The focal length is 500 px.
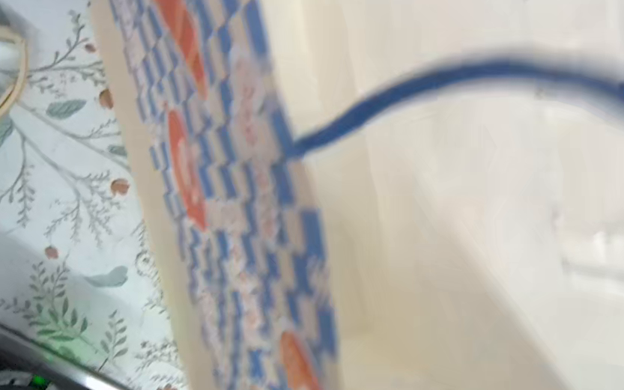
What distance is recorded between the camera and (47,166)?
355 mm

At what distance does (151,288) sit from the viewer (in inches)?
15.05

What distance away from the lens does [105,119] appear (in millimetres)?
364

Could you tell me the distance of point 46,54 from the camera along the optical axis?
13.81 inches

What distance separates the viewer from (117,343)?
1.239ft

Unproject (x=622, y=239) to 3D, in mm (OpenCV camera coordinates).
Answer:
(132, 18, 198)

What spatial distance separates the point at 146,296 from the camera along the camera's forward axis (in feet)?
1.251

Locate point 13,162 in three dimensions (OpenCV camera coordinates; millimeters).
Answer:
(-188, -20, 349)

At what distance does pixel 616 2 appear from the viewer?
0.170 metres

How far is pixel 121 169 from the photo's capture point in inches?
14.56

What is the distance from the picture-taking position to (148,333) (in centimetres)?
38.4
